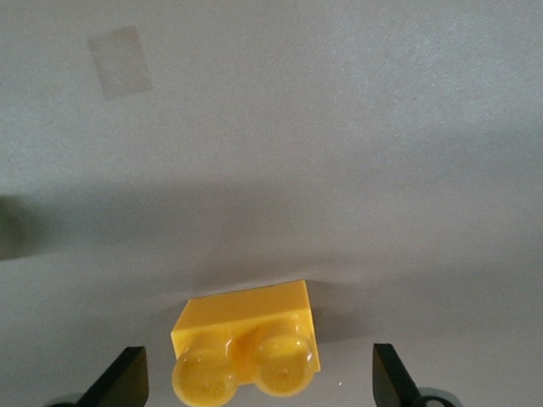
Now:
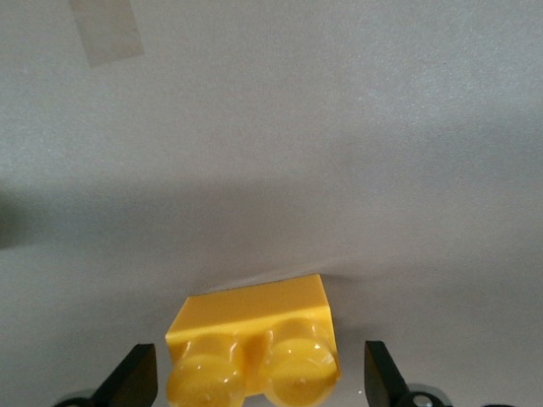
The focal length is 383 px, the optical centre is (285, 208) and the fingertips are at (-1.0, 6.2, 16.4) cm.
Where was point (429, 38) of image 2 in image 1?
[401, 76]
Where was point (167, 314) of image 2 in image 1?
[171, 314]
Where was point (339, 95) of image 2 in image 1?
[322, 125]
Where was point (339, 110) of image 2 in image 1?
[322, 138]
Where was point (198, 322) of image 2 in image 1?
[199, 321]
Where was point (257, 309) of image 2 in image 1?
[249, 311]
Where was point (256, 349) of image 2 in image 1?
[248, 345]
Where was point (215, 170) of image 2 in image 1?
[213, 188]
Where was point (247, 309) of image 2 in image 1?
[241, 311]
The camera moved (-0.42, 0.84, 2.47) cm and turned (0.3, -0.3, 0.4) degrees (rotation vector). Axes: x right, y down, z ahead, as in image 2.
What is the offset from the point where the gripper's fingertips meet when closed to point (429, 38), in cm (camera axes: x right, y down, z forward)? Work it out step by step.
In image 1: (401, 76)
Lens distortion: small
With the camera's turn undone = (401, 76) rotated by (-0.3, 0.3, -0.4) degrees = (402, 77)
Parallax in y = 77 - 38 = 39 px
Pixels from centre = 77 - 208 = -131 px
Depth = (focal length * move down - pixels from centre * move ahead) / parallax = (383 * 0.84 - (-131) * 2.47) / 39 = (321.72 - (-323.57)) / 39 = 645.29 / 39 = 16.5 cm
Right of the camera = (x - centre x) * depth / focal length = (429 - 285) * 16.5 / 383 = 6.2 cm
Down from the camera = (y - centre y) * depth / focal length = (38 - 208) * 16.5 / 383 = -7.3 cm
Offset = (right, down, depth) - fingertips = (6.2, -7.3, 16.5) - (-1.0, 6.2, 16.4) = (7.2, -13.5, 0.1) cm
Would closing now pinch that exact spot? no
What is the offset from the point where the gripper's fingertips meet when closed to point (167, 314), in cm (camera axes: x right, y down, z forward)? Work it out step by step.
In image 1: (171, 314)
Lens distortion: small
With the camera's turn undone = (171, 314) rotated by (-0.3, 0.3, -0.4) degrees = (174, 317)
Parallax in x = 174 - 167 = 7 px, too small to triangulate
Depth by eye: about 17.5 cm
Right of the camera = (x - centre x) * depth / focal length = (167 - 285) * 17.5 / 383 = -5.4 cm
Down from the camera = (y - centre y) * depth / focal length = (314 - 208) * 17.5 / 383 = 4.8 cm
Offset = (right, down, depth) - fingertips = (-5.4, 4.8, 17.5) - (-1.0, 6.2, 16.4) = (-4.4, -1.4, 1.1) cm
Would closing now pinch that exact spot? maybe
